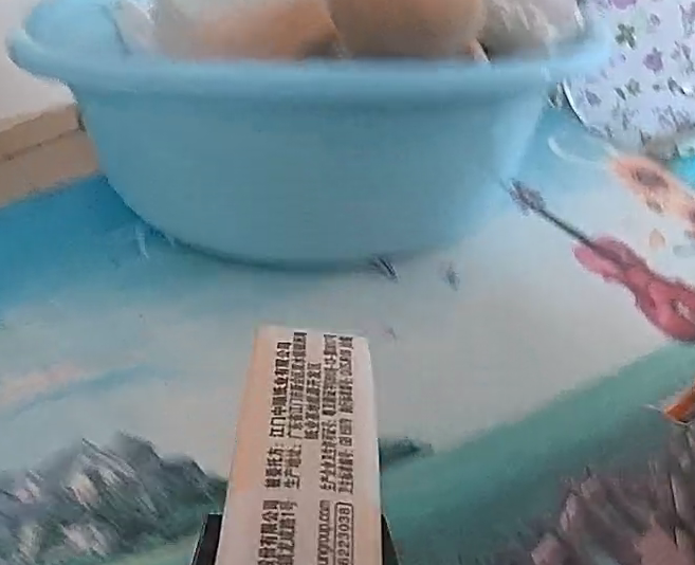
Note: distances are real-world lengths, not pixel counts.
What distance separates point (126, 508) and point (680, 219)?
29.8cm

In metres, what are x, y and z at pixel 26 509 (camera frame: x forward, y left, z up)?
(0.161, 0.091, -0.063)

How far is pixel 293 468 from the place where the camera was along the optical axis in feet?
0.251

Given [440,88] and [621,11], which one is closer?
[440,88]

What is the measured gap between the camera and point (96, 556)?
0.496 feet

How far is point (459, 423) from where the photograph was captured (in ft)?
0.642

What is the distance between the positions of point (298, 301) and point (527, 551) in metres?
0.123

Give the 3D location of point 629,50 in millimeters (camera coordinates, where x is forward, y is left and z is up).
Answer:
(1320, -644, 541)

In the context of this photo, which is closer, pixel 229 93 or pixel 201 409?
pixel 229 93

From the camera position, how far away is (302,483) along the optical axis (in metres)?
0.075

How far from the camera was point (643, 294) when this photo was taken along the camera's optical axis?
257 millimetres

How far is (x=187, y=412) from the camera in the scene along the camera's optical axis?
0.638 feet

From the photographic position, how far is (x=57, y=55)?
0.173m

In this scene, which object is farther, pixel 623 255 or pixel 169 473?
pixel 623 255

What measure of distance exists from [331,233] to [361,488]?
6.17 inches

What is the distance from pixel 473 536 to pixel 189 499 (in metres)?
0.079

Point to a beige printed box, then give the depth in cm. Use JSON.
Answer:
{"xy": [303, 527], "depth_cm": 7.0}

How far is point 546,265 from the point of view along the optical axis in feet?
0.883
